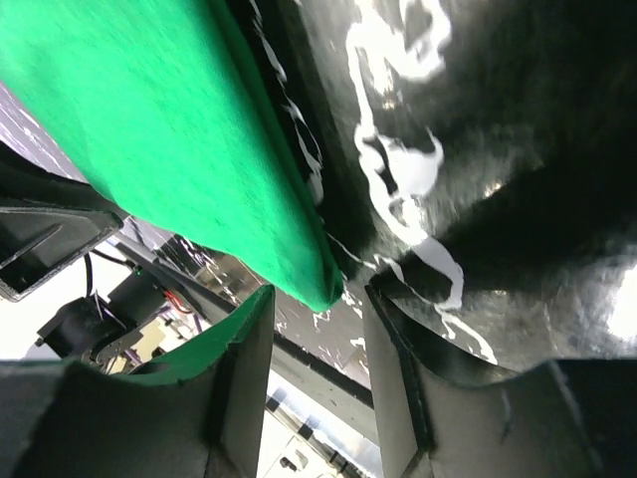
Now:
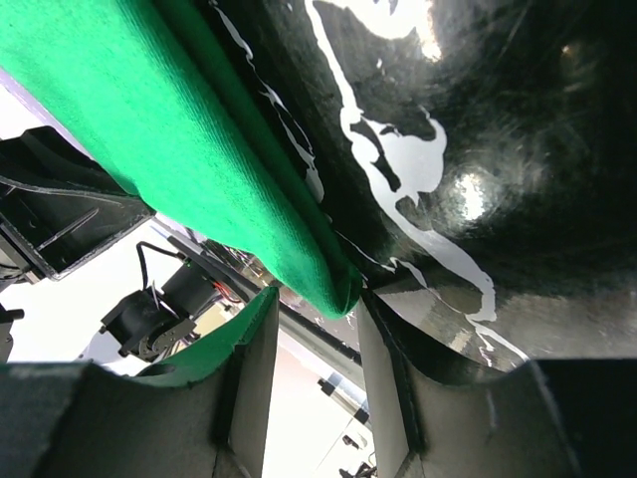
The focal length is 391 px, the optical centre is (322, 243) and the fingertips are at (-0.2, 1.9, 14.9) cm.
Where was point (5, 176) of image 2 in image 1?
out of view
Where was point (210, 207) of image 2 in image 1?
[200, 207]
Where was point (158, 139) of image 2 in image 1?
[173, 139]
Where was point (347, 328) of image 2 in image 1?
[312, 331]
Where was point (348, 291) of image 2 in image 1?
[333, 286]
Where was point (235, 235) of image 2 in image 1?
[219, 235]
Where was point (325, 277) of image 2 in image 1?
[320, 271]
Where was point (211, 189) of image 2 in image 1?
[218, 188]
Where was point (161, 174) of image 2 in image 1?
[154, 174]
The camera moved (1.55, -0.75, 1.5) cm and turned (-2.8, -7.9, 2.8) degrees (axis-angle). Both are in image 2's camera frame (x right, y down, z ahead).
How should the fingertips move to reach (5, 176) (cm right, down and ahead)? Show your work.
Match in image 1: out of view, so can't triangulate
Depth ~ 24.0 cm
Right of the camera ~ -19.8 cm
Down from the camera ~ -4.1 cm
Offset = (right, down, depth) - fingertips = (-19.8, -4.1, 24.0) - (-0.2, 1.9, 14.9) = (-19.6, -6.0, 9.1) cm
If I closed now, would that point be between the fingertips? no
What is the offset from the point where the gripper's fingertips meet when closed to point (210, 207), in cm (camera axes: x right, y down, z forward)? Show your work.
Match in image 1: (200, 207)
Lens distortion: small
Corrected for the turn = (200, 207) rotated by (2.8, 7.9, -2.8) degrees = (255, 194)
Disparity in x = 255 - 210 = 45 px
Pixels from centre = 255 - 322 = -67 px
Depth = (focal length * move right - pixels from centre * move ahead) / disparity = (391 * 1.55 - (-67) * 1.5) / 45 = (606.05 - (-100.5)) / 45 = 706.55 / 45 = 15.7 cm
Right of the camera = (x - centre x) * depth / focal length = (210 - 322) * 15.7 / 391 = -4.5 cm
Down from the camera = (y - centre y) * depth / focal length = (207 - 243) * 15.7 / 391 = -1.4 cm
Offset = (right, down, depth) - fingertips = (-4.5, -1.4, 15.7) - (-0.2, 1.9, 14.9) = (-4.3, -3.3, 0.8) cm
If I closed now, would that point be between the fingertips? no
